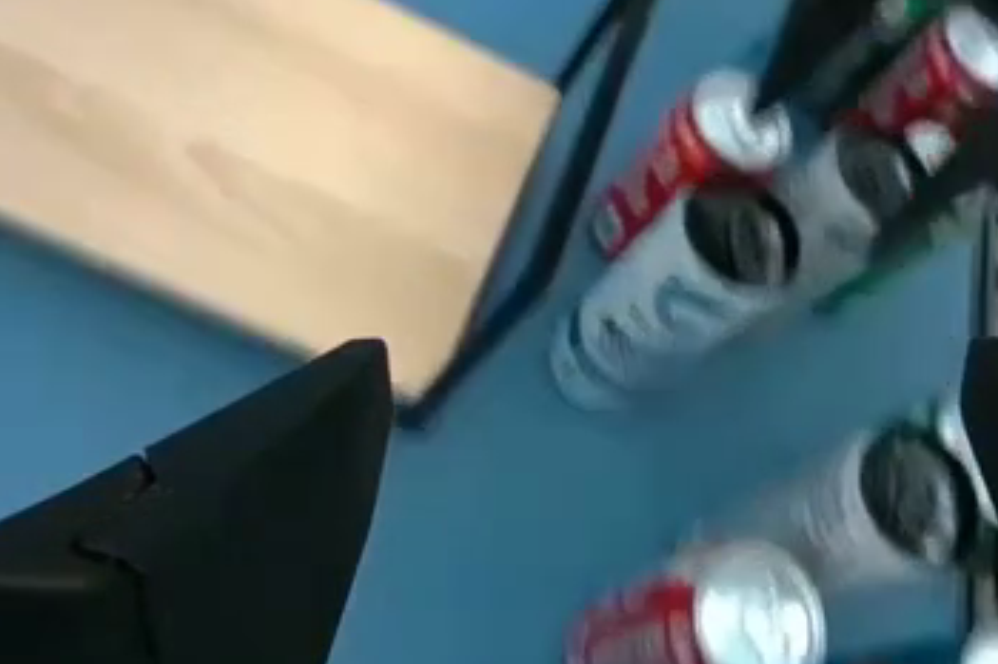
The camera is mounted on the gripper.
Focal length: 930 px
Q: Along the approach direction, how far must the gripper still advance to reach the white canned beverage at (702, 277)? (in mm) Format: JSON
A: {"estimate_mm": 243}
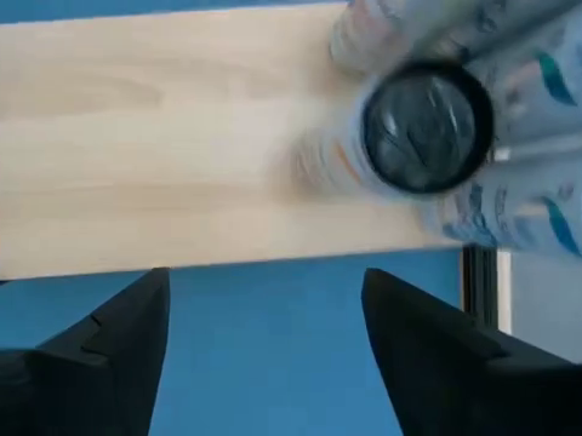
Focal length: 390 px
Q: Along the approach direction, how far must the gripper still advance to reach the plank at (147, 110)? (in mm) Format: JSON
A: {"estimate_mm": 211}
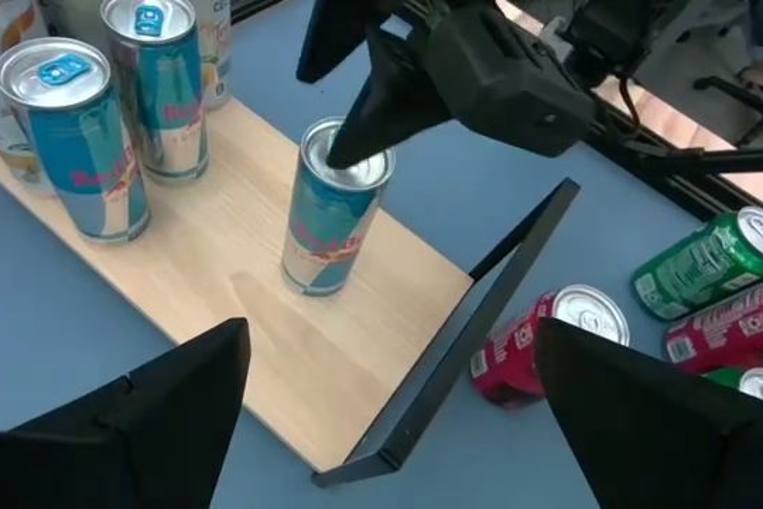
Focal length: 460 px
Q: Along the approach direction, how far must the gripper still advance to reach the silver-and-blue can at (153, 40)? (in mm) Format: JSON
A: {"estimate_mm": 187}
